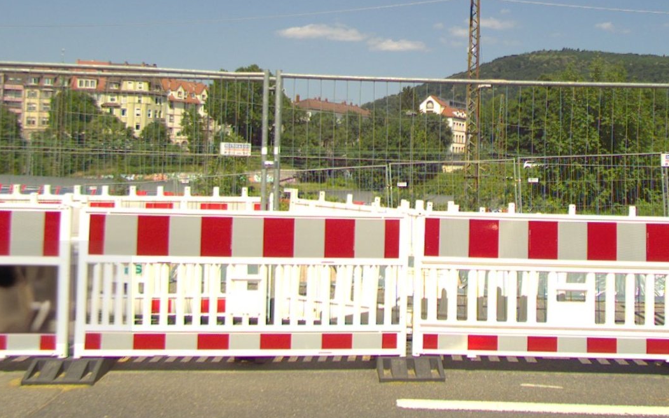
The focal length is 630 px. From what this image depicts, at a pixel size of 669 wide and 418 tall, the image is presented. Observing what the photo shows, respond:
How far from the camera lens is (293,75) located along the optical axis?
4.72 m

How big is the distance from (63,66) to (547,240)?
71.5m

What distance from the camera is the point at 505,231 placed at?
18638mm

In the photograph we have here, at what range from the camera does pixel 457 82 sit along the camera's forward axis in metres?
4.64

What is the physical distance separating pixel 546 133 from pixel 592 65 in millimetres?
2733

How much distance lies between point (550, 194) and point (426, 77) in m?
18.0

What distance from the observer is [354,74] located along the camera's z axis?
4636 mm

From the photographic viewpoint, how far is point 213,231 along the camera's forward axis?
24.6 meters

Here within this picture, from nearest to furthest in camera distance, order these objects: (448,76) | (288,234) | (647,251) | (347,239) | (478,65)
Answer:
(448,76)
(647,251)
(347,239)
(288,234)
(478,65)

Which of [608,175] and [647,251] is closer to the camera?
[647,251]

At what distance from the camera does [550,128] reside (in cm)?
2115

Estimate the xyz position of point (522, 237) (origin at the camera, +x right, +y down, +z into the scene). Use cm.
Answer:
(461, 68, 1533)

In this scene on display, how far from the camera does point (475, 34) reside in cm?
3021

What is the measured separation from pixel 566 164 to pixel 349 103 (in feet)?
58.4

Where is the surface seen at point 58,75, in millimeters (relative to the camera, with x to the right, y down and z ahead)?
(-31442, -14832, 73905)

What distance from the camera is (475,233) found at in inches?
711

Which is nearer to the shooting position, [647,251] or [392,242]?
[647,251]

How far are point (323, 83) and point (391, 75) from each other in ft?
1.69

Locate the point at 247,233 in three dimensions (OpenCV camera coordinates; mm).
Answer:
(-3005, 807, 22801)

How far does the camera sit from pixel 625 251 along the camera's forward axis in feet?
45.1

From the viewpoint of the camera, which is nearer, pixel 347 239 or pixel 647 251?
pixel 647 251

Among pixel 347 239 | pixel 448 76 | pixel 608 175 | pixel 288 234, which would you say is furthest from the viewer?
pixel 288 234

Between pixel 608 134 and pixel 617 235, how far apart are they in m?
5.29
